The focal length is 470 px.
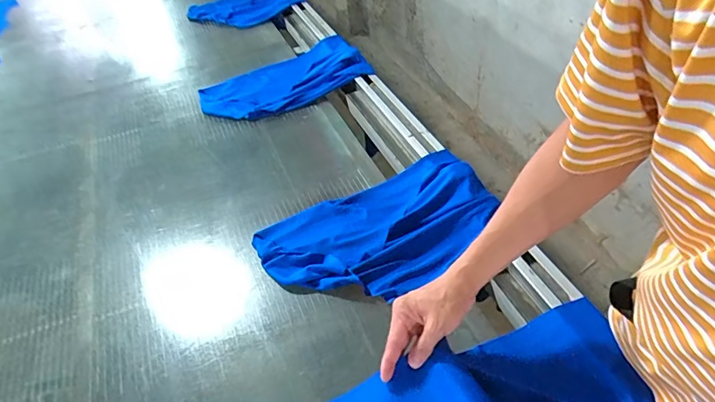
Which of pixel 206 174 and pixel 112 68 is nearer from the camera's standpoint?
pixel 206 174

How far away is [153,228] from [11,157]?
459 mm

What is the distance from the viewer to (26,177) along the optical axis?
0.968 m

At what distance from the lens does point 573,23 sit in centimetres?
141.1

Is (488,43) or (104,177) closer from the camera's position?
(104,177)

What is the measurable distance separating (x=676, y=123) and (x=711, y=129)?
0.022 metres

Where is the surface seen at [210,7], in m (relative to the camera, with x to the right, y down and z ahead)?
(-0.438, -0.577, 1.391)

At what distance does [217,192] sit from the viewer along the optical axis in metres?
0.889

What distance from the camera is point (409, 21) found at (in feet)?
7.432

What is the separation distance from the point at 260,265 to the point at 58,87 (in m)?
0.842

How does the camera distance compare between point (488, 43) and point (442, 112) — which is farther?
point (442, 112)

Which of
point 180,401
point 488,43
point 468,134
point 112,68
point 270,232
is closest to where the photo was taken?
point 180,401

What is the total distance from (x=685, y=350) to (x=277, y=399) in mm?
456

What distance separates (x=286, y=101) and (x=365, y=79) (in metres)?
0.189

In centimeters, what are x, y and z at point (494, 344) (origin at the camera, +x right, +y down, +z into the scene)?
(18.2, 19.0, 61.7)

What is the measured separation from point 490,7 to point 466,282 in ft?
4.800

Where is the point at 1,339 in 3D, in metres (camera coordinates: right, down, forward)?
(-0.527, 0.205, 0.696)

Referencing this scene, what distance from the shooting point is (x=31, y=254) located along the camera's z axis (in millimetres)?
812

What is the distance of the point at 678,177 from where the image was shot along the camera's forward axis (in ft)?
0.994

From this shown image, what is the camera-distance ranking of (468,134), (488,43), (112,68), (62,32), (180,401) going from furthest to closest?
(468,134)
(488,43)
(62,32)
(112,68)
(180,401)

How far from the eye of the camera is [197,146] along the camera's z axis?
99.9 cm

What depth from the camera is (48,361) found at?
66.7 cm

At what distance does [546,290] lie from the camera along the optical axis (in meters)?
0.656
